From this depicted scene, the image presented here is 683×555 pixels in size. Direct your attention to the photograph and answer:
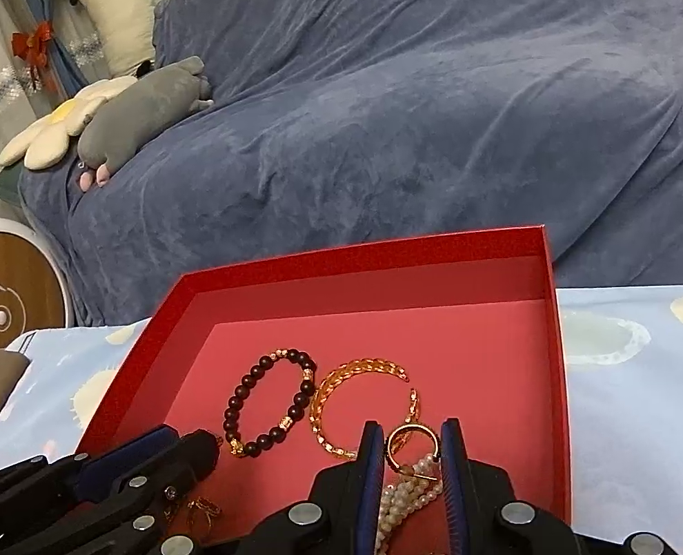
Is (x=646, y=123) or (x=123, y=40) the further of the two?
(x=123, y=40)

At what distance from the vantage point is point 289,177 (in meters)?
0.711

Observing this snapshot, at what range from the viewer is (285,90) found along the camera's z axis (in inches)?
36.89

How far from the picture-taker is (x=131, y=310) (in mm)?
1045

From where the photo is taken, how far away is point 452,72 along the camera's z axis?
0.626 m

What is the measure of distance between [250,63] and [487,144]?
0.845 meters

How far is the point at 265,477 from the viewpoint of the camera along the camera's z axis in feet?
0.648

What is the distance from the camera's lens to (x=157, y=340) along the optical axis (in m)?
0.263

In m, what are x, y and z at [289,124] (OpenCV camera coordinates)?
(-0.099, -0.273, 0.725)

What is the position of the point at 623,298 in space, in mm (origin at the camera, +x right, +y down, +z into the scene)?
(161, 9, 206)

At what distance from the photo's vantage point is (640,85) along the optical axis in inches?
18.18

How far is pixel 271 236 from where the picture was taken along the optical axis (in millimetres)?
782

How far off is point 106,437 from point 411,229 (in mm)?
546

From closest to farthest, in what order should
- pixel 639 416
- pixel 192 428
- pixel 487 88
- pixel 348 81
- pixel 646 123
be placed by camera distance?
pixel 639 416 → pixel 192 428 → pixel 646 123 → pixel 487 88 → pixel 348 81

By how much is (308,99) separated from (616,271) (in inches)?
25.25

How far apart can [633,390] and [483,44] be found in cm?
77.1

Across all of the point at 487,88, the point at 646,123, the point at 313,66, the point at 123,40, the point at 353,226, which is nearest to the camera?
the point at 646,123

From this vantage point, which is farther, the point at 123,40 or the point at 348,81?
the point at 123,40

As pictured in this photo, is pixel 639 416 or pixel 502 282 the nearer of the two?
pixel 639 416

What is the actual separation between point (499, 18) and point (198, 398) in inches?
35.66

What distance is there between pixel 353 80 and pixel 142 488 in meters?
0.813

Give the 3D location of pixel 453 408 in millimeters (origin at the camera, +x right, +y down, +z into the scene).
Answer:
(52, 61, 189)

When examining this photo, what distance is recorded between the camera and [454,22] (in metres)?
0.794
